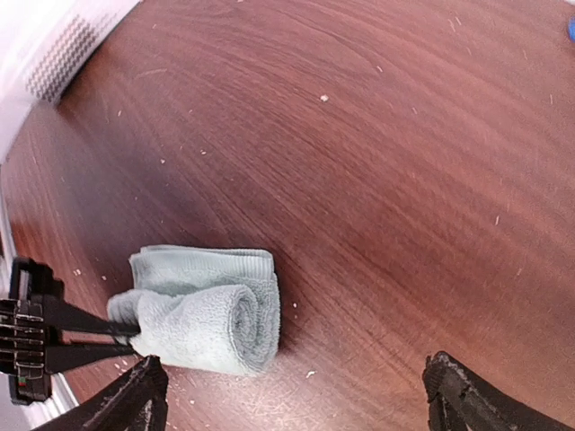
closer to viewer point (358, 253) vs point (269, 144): point (358, 253)
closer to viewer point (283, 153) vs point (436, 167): point (436, 167)
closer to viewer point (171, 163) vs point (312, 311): point (312, 311)
